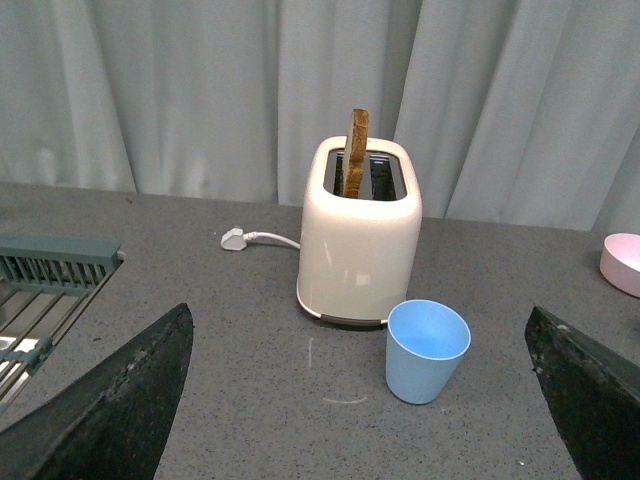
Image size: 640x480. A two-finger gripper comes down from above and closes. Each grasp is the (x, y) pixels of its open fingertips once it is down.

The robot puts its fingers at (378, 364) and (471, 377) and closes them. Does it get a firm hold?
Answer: Yes

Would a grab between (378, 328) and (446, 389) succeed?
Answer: Yes

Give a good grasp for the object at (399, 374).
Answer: [[379, 333], [469, 362]]

